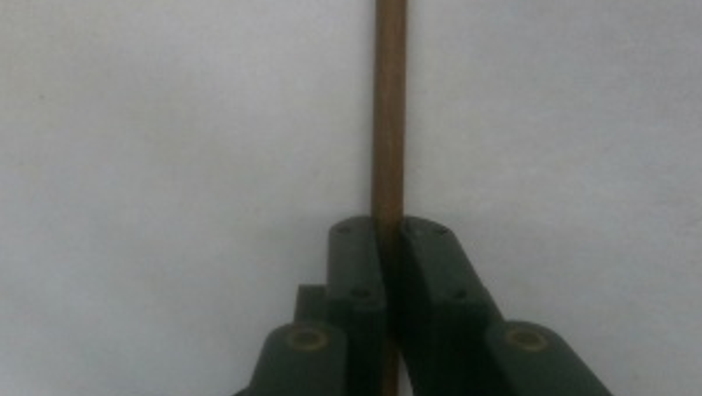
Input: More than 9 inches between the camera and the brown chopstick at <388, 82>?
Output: no
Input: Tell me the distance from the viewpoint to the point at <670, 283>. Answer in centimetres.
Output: approx. 10.6 centimetres
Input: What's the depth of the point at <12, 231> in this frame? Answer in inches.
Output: approx. 4.4 inches
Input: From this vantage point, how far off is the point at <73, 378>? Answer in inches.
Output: approx. 4.6 inches
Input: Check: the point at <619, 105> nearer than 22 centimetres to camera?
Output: yes
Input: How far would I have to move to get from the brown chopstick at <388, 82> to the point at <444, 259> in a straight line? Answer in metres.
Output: approx. 0.041 metres
